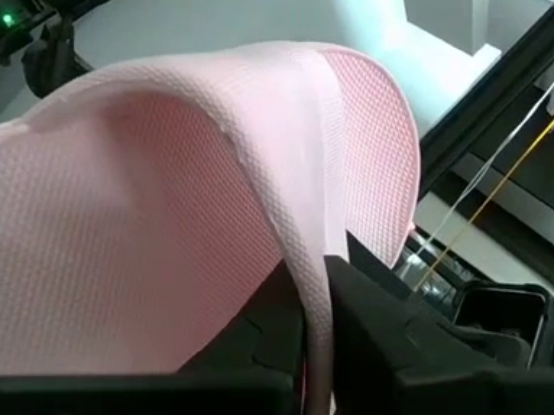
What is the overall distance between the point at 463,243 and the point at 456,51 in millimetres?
1376

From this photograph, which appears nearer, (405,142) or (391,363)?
(391,363)

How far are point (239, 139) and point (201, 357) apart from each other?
3.5 cm

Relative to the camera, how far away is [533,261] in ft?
10.340

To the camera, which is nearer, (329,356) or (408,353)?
(408,353)

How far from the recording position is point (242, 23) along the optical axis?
289.0 cm

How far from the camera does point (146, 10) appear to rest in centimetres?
287.3

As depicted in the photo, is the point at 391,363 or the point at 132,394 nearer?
the point at 132,394

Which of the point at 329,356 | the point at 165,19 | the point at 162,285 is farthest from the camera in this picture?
the point at 165,19

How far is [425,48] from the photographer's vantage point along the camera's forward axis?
3372 millimetres

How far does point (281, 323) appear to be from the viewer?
0.238 feet

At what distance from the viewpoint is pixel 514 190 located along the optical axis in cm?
317.3

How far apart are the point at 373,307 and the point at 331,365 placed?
0.051 ft

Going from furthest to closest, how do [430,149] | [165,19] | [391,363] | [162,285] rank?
[165,19], [430,149], [162,285], [391,363]

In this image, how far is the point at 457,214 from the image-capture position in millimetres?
3328

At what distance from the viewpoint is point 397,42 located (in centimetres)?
341.4

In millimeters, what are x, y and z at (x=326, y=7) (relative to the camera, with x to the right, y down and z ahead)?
(321, -1307, 3032)

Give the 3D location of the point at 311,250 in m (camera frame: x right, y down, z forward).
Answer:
(0.006, 0.008, 0.086)

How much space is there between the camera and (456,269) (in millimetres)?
3292

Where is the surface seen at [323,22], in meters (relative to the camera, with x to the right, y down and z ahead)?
(0.306, -1.229, 3.078)

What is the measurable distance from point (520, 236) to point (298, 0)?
2.155 meters

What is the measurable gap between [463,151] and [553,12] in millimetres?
167

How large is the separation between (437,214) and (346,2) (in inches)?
62.93
